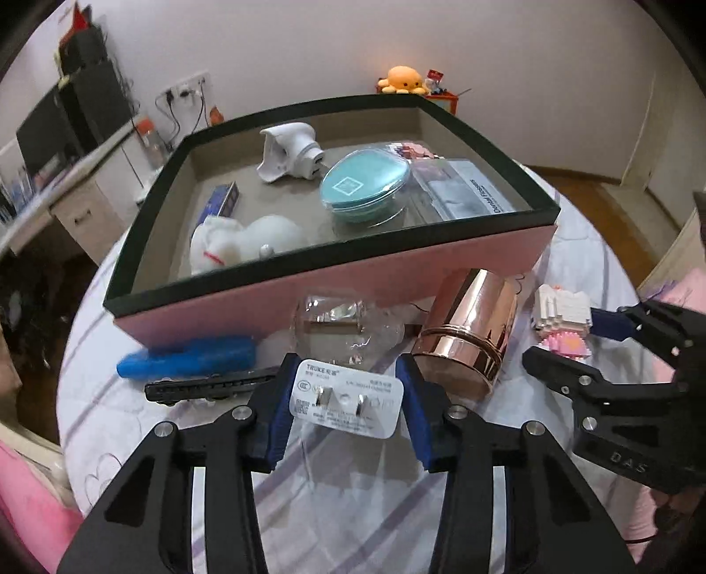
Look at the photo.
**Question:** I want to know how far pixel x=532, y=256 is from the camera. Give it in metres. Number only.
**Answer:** 0.153

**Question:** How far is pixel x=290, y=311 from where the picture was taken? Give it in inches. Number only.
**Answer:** 5.4

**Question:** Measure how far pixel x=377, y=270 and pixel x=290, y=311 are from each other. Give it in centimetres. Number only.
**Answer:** 4.9

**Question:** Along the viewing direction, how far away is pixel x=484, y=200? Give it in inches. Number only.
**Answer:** 6.3

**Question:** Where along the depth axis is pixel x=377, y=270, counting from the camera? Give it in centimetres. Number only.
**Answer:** 12.9

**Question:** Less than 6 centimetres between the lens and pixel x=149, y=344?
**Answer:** No

